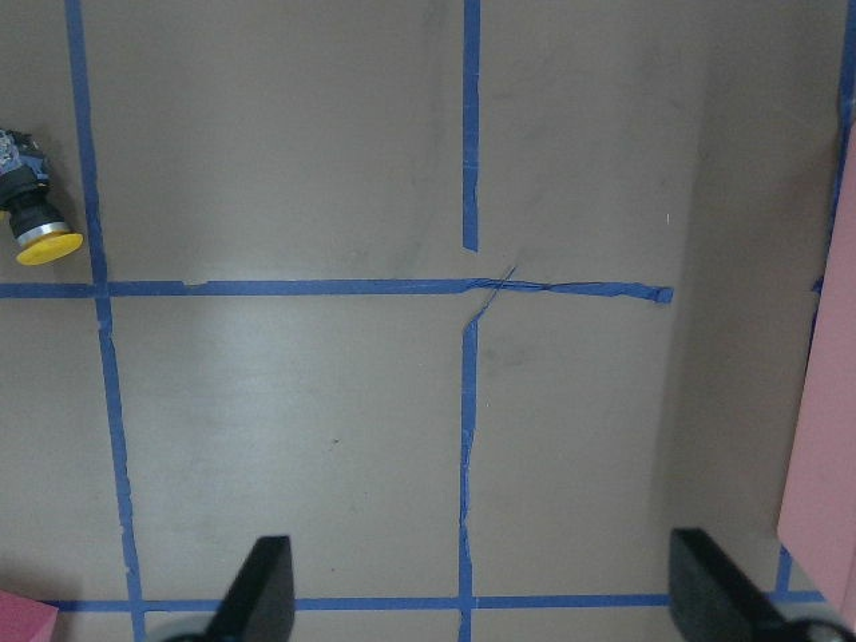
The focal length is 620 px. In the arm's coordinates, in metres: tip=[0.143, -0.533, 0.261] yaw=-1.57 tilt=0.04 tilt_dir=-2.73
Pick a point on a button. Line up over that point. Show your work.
Button: at (32, 214)
Going straight down, the gripper lands at: (444, 352)
Gap right in the image ≈ -0.245 m
Gap up in the image ≈ 0.098 m
Image right, in the arm's axes = (cos(yaw), sin(yaw)) = (cos(-1.57), sin(-1.57)) = (0.001, -1.000)
Image up, in the arm's axes = (-sin(yaw), cos(yaw)) = (1.000, 0.001)
Move = gap right × image right + gap up × image up = -0.245 × (0.001, -1.000) + 0.098 × (1.000, 0.001) = (0.098, 0.245) m
Goal = tip + move = (0.143, -0.533) + (0.098, 0.245) = (0.241, -0.288) m
Length of the move = √(0.098² + 0.245²) = 0.264 m
Already lined up (within 0.02 m)? 0.264 ≥ 0.02, so no
